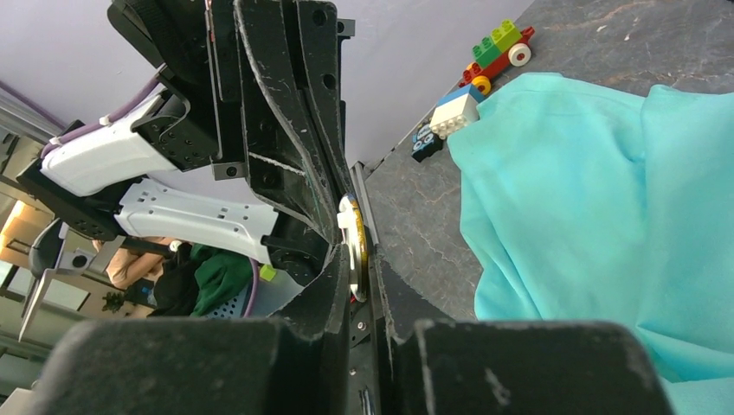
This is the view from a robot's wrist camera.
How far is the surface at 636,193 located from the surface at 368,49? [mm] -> Roughly 501 mm.
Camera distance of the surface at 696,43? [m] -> I'd say 0.327 m.
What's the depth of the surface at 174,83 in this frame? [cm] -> Approximately 27.3 cm.
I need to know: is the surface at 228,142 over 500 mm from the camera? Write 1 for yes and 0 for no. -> 0
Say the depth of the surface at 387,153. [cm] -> Roughly 76.5 cm.
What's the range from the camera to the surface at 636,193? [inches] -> Maybe 11.0 in.
